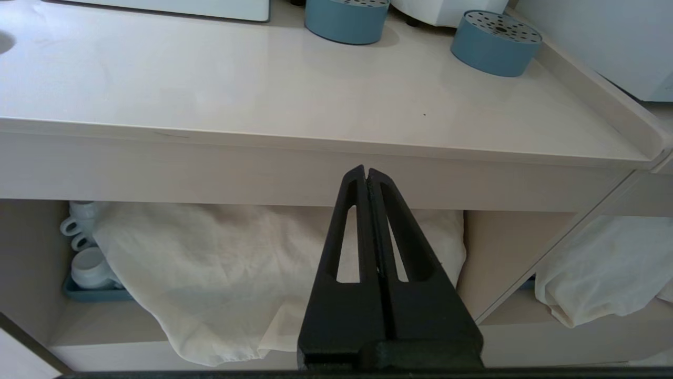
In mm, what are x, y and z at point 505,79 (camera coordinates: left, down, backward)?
(-240, -161, -489)

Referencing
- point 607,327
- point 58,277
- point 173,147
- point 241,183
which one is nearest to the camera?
point 173,147

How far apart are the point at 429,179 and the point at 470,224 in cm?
41.3

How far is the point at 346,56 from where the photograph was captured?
45.6 cm

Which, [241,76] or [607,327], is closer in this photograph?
[241,76]

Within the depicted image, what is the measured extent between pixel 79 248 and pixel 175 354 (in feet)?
0.889

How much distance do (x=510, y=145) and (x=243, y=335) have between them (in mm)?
574

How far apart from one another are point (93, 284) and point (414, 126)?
0.640 metres

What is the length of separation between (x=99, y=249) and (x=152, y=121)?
471 mm

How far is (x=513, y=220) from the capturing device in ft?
2.002

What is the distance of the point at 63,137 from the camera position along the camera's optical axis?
0.938 ft

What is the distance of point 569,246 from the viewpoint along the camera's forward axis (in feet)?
2.301

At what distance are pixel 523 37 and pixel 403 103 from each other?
246mm

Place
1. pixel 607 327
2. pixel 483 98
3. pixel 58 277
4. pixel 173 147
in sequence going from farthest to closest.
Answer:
pixel 607 327 > pixel 58 277 > pixel 483 98 > pixel 173 147

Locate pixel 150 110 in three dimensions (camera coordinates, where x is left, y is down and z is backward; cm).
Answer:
(16.7, -7.3, -30.4)

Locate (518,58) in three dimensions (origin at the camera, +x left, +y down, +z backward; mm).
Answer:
(-257, -189, -482)

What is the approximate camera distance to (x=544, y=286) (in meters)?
0.791

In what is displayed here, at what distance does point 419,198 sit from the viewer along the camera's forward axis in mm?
401

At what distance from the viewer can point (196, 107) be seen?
0.318 metres

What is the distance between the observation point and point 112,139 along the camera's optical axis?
29.3 cm

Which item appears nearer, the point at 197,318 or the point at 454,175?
the point at 454,175

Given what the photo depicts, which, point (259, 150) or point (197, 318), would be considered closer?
point (259, 150)

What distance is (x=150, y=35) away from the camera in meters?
0.402
